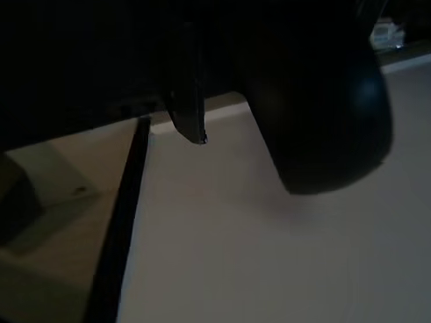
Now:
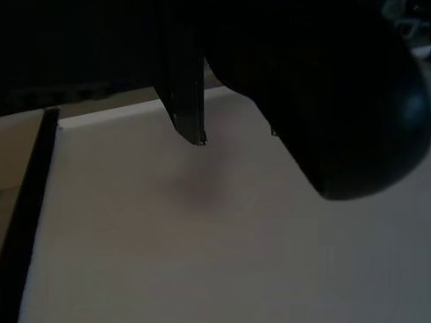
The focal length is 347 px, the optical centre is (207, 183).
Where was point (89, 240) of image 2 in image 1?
[180, 235]
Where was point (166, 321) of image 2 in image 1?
[253, 313]
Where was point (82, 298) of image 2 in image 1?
[175, 287]
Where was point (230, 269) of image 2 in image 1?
[317, 266]
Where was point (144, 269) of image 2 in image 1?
[231, 263]
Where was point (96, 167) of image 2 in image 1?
[185, 168]
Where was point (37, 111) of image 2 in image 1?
[132, 120]
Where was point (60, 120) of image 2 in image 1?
[151, 127]
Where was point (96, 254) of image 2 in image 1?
[187, 248]
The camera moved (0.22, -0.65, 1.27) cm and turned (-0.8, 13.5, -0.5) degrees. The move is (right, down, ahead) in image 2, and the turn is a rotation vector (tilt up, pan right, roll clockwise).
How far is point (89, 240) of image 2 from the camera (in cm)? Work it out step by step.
Same point in image 1: (180, 235)
Lens distortion: small
Without the rotation = (180, 235) rotated by (0.8, -13.5, 0.5) degrees = (94, 232)
Parallax in y = 232 - 240 = -8 px, too small to triangulate
Depth ≈ 35.7 cm
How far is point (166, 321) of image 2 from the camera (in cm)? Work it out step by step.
Same point in image 1: (253, 313)
Lens distortion: small
Without the rotation = (253, 313) rotated by (0.8, -13.5, 0.5) degrees = (170, 307)
Parallax in y = 307 - 321 = -14 px
Pixels from centre = 307 - 183 = 124 px
Depth = (focal length * move down - pixels from centre * move ahead) / parallax = (347 * (-0.65) - 124 * 1.27) / (-14) = (-225.55 - 157.48) / (-14) = -383.03 / (-14) = 27.4 cm
